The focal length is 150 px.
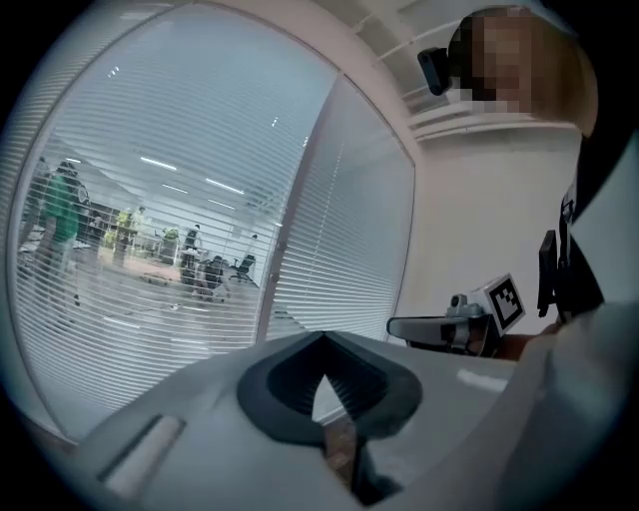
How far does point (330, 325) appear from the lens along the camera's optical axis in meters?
0.678

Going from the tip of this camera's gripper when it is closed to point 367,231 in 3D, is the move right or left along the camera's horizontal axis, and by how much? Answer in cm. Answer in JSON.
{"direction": "right", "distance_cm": 24.4}

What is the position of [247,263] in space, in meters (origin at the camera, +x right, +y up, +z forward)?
(-0.229, -0.029, 0.437)

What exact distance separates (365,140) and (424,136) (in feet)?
3.594

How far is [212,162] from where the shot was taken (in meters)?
0.341

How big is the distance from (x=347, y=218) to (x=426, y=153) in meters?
1.609

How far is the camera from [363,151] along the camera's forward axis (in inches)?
29.17

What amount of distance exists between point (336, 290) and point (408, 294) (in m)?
0.784

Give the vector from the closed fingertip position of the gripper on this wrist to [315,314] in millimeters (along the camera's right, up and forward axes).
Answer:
(-36, -204, 505)

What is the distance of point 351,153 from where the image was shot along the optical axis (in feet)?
2.238

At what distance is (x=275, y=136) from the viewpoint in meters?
0.443

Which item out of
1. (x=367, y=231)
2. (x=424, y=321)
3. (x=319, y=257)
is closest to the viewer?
(x=424, y=321)

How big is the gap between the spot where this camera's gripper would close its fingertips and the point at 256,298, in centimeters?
42.0

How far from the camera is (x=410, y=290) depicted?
111.0 cm

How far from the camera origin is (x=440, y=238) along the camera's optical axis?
3.519ft

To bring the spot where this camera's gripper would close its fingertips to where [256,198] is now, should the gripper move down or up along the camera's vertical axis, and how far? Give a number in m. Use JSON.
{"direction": "up", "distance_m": 0.232}

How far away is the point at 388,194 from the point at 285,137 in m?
0.733

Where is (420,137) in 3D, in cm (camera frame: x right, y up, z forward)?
(106.3, 126.0, 119.6)

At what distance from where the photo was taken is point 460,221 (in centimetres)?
99.7

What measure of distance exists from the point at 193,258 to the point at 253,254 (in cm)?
17.5

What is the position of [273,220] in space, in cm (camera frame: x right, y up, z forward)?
(-15.9, 11.4, 47.5)

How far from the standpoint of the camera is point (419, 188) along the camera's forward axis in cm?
124.3

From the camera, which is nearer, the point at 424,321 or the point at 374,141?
the point at 424,321

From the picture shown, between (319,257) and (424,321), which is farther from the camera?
(319,257)

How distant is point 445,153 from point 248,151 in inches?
76.97

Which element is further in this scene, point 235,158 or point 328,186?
point 328,186

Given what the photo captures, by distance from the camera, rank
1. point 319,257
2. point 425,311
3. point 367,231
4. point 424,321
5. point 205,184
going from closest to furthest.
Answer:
point 424,321, point 205,184, point 319,257, point 367,231, point 425,311
